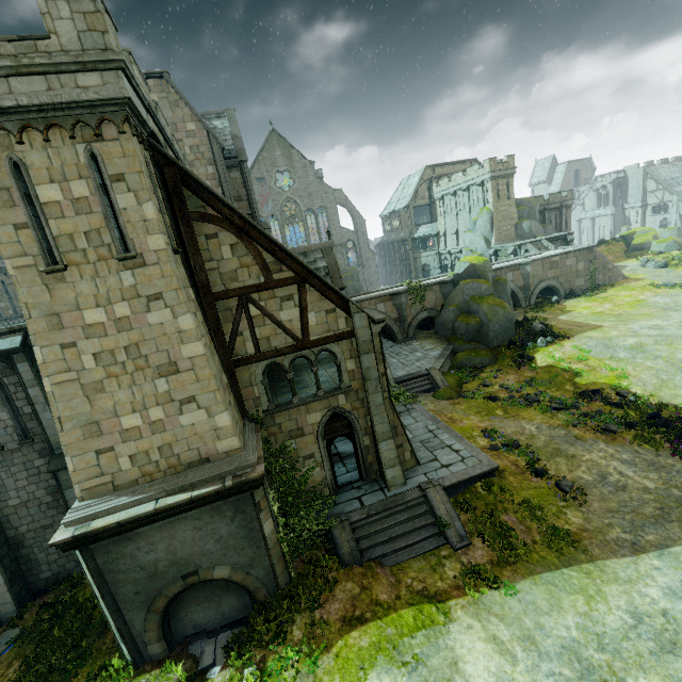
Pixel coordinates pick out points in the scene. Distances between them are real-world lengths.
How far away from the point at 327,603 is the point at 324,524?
93.9 inches

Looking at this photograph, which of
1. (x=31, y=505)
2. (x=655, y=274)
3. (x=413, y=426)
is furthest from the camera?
(x=655, y=274)

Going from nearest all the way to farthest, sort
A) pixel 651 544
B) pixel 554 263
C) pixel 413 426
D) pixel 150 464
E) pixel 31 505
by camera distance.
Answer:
pixel 150 464 < pixel 651 544 < pixel 31 505 < pixel 413 426 < pixel 554 263

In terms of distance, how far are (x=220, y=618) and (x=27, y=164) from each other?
13574 millimetres

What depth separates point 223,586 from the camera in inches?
418

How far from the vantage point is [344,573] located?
1138 centimetres

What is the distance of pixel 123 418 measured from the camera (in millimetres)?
9094

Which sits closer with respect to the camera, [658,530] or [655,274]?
[658,530]

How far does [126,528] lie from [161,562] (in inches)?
61.5

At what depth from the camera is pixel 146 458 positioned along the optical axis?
9.37 meters

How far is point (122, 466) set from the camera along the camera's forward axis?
30.3ft

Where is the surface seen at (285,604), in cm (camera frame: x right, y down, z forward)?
(-171, 807, 1044)

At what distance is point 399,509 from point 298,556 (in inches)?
157

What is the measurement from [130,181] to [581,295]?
41049 mm

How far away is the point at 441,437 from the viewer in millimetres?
16516

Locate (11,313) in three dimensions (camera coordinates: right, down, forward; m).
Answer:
(-23.71, -1.95, 24.52)

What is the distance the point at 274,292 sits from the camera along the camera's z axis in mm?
11922

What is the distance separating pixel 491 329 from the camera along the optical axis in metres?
27.5

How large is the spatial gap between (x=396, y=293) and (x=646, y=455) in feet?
69.0

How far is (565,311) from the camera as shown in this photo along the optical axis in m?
32.1

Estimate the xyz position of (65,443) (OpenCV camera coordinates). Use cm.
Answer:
(-713, 266, 882)

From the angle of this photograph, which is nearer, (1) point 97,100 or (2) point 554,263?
(1) point 97,100
